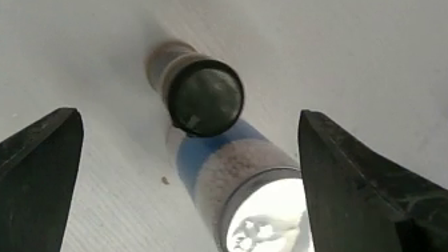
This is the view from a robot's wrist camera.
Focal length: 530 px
Estimate the left/right move needed to align the gripper with the dark cap at (202, 92). Give it in centimeters.

right by 0.2 centimeters

Forward gap along the gripper's axis between gripper tips and the dark cap at (202, 92)?
A. 13.5 centimeters B. 7.0 centimeters

B. 7.0 centimeters

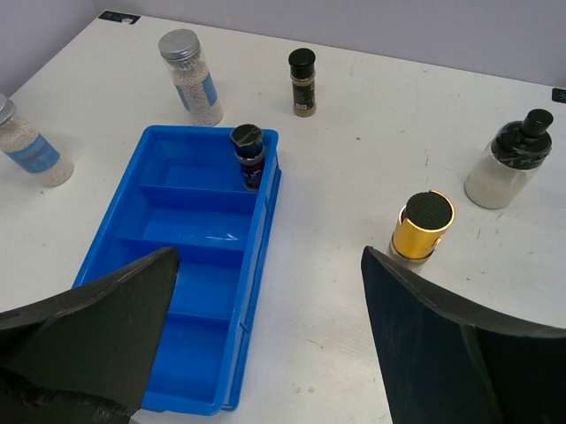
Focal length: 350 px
Estimate the left/right move needed to align the gripper with the yellow bottle at (422, 225).
A. right by 12.1 centimeters B. left by 12.1 centimeters

A. right by 12.1 centimeters

Forward gap along the gripper's axis between gripper tips and the tray at (115, 255)?
A. 41.6 centimeters B. 25.6 centimeters C. 15.7 centimeters

C. 15.7 centimeters

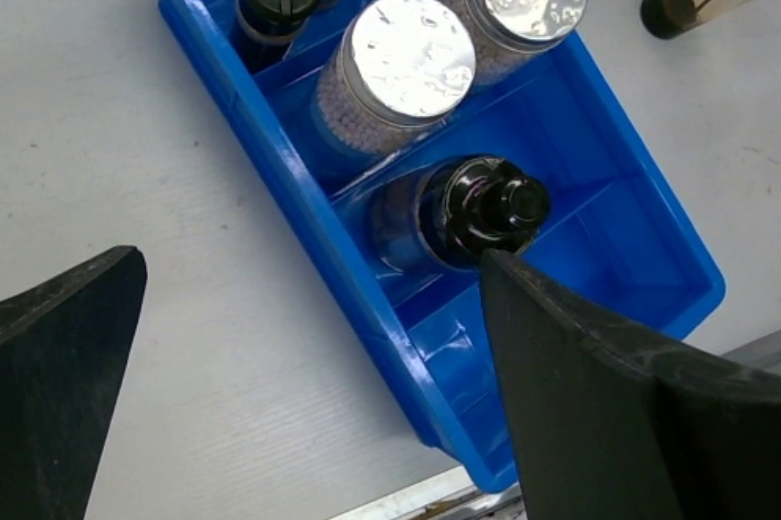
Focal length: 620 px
Estimate the left/right move needed to align the gripper with the tray at (610, 187).
A. left by 18.4 centimeters B. right by 18.4 centimeters

B. right by 18.4 centimeters

Forward gap along the gripper's axis between gripper tips and the tray at (610, 187)?
A. 25.2 centimeters B. 17.3 centimeters

B. 17.3 centimeters

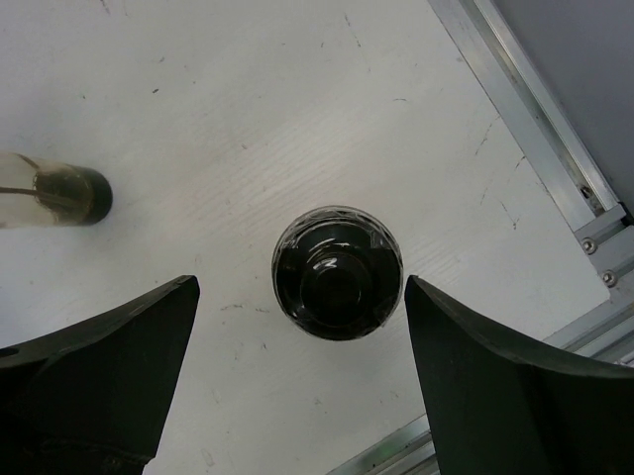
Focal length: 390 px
Estimate the left/right move needed to align the gripper with the dark-capped bottle.
A. left by 14.3 centimeters B. right by 14.3 centimeters

A. left by 14.3 centimeters

Forward gap along the gripper's axis between gripper tips and the dark-capped bottle?
A. 8.1 centimeters B. 20.5 centimeters C. 32.6 centimeters D. 12.8 centimeters

A. 8.1 centimeters

